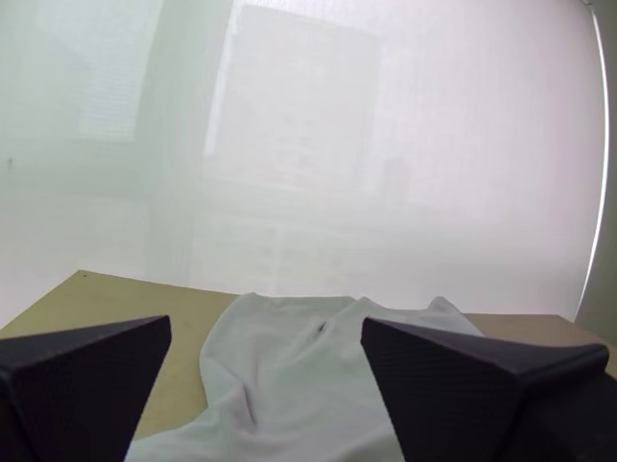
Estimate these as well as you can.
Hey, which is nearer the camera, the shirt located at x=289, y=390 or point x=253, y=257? the shirt located at x=289, y=390
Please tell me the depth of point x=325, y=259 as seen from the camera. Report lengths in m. about 0.610 meters
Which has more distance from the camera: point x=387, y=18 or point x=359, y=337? point x=387, y=18
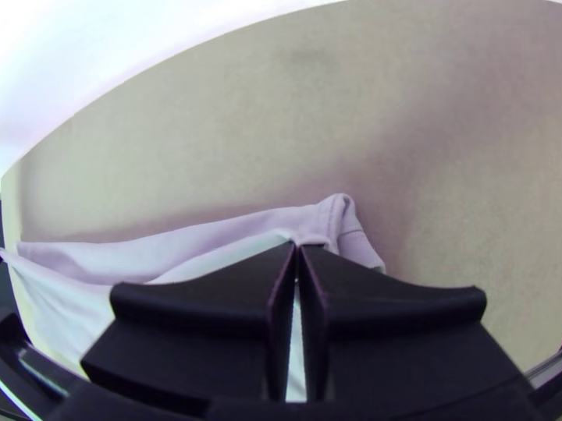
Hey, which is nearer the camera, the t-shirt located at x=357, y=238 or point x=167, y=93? the t-shirt located at x=357, y=238
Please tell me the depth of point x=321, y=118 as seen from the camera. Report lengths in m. about 0.138 meters
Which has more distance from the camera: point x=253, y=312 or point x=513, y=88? point x=513, y=88
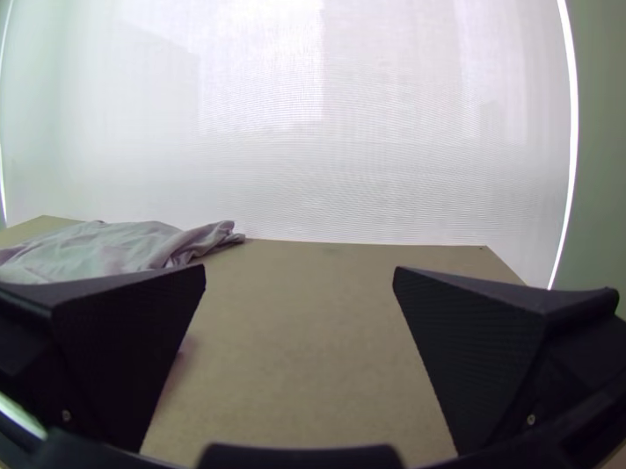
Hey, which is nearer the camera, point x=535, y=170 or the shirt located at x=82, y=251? the shirt located at x=82, y=251
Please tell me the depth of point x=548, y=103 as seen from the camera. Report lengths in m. about 0.468 meters
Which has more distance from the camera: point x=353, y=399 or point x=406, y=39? point x=406, y=39
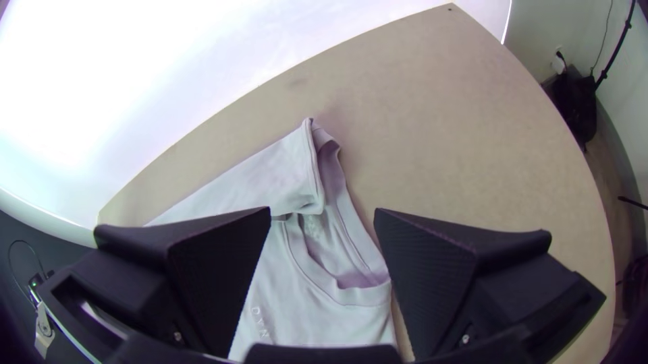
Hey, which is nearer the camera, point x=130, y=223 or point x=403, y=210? point x=403, y=210
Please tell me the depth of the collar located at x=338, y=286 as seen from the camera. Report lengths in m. about 0.209 meters
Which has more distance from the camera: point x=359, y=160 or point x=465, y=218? point x=359, y=160
